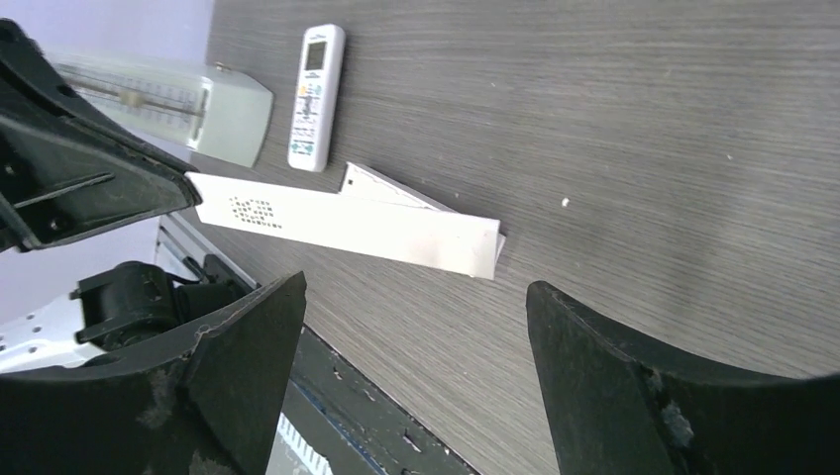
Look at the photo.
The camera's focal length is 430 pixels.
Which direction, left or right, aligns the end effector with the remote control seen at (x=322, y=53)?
left
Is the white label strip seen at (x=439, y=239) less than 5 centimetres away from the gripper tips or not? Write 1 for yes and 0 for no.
1
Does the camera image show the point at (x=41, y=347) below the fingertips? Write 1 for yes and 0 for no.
1
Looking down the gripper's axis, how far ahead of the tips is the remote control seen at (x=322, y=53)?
29.0 centimetres
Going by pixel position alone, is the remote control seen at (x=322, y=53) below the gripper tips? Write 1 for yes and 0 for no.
0
